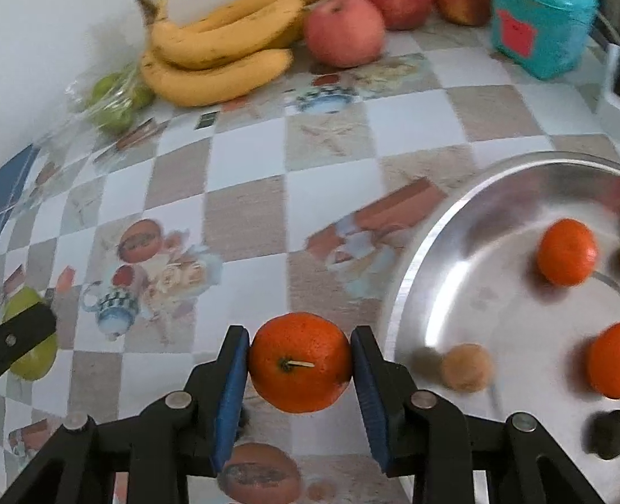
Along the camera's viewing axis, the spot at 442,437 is 6.5 centimetres out.
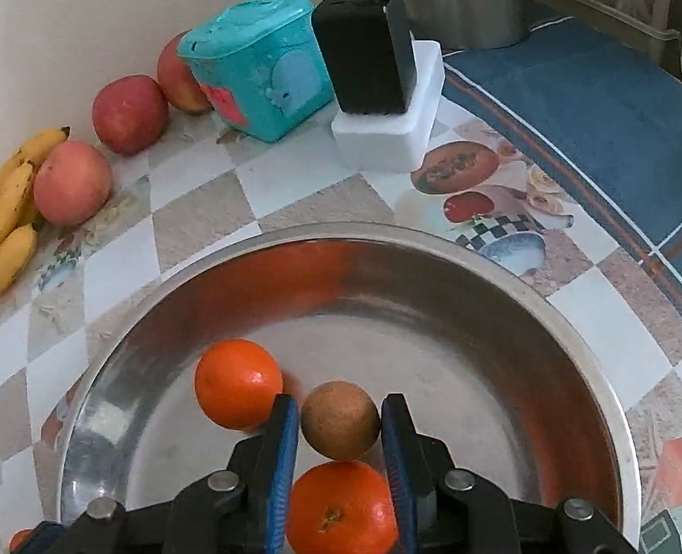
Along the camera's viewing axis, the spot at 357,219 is 21.0 centimetres out.
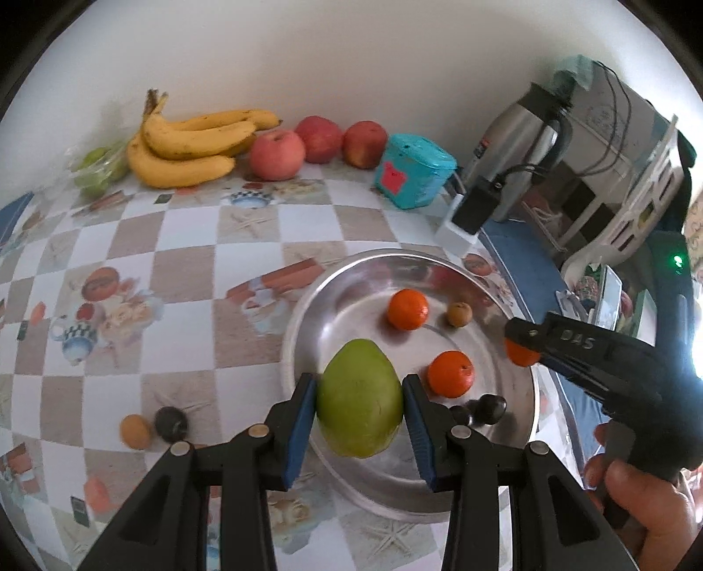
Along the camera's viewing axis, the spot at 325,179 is 33.7 centimetres out.
